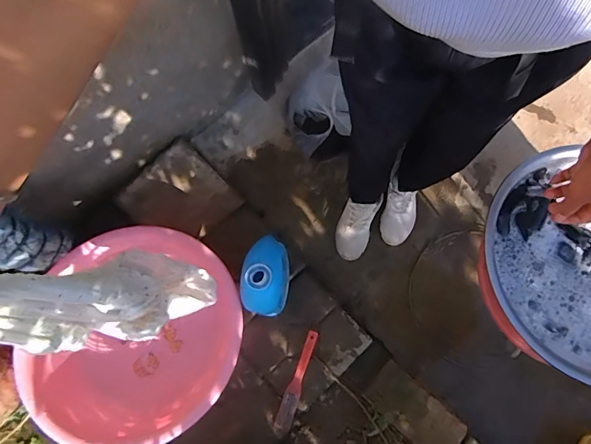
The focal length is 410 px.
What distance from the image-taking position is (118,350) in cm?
103.3

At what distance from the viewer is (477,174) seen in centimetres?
116.9

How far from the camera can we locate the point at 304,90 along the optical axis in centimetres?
110.0

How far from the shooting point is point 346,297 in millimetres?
1099

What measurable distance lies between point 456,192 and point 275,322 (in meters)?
0.624

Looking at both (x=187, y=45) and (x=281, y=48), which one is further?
(x=281, y=48)

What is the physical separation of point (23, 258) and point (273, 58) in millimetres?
745

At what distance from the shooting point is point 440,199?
1.147 m

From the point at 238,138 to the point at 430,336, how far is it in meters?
0.770

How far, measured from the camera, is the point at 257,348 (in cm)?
104.7

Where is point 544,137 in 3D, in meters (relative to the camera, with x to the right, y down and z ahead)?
(0.769, -0.260, 1.185)

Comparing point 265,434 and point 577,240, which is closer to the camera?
point 577,240

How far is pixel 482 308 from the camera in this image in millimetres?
1068

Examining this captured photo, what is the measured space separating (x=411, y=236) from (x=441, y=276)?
136mm

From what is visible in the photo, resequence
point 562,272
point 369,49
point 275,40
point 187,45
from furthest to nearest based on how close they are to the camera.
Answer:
point 275,40, point 187,45, point 562,272, point 369,49

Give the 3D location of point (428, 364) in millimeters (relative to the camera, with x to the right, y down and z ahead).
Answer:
(348, 369, 1055)

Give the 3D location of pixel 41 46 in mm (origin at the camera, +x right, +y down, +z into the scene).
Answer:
(-173, -122, 297)

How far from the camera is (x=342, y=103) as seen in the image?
1.087 metres

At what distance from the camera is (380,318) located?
109.3cm

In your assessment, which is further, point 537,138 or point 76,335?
point 537,138

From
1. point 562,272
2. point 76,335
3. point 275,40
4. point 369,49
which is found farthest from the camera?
point 275,40

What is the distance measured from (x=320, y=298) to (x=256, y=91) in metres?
0.609

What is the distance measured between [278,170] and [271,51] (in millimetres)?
326
